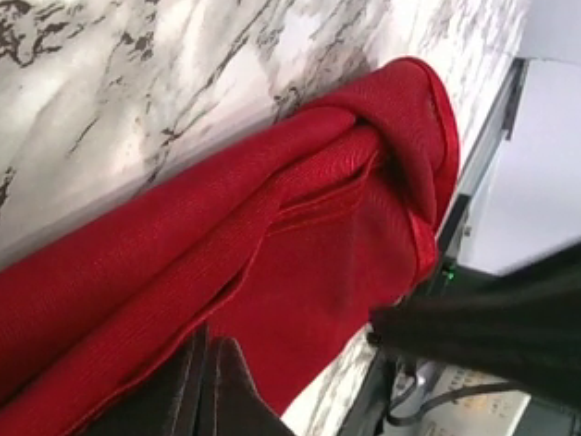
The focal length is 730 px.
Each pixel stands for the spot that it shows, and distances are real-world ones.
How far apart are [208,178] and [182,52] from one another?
2.2 cm

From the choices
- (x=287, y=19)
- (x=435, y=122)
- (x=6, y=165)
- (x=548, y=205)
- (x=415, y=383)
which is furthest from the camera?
(x=548, y=205)

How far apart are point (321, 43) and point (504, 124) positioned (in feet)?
2.124

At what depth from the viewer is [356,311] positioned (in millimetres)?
223

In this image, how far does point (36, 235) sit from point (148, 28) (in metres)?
0.036

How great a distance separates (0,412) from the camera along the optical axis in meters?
0.088

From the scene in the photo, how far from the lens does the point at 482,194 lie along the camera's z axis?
767 mm

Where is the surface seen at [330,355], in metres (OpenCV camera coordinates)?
(0.012, 0.041, 0.216)

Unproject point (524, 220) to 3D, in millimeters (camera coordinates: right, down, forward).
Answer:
(268, 4, 856)

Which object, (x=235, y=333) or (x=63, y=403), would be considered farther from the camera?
(x=235, y=333)

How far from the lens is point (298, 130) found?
6.29 inches

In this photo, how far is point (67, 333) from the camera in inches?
3.87

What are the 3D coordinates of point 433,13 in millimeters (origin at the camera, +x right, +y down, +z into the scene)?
(58, -82, 303)

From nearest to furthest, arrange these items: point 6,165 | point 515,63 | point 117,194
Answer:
point 6,165, point 117,194, point 515,63

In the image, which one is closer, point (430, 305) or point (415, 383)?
point (430, 305)

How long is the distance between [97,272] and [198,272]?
0.025 metres

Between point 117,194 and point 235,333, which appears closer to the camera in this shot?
point 117,194

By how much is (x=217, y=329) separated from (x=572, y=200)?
74.6cm

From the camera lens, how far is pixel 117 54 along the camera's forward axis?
0.104m

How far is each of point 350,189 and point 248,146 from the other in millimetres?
49

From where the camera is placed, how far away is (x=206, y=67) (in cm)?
13.0

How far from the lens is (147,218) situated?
11.4 cm

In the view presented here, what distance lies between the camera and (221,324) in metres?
0.152
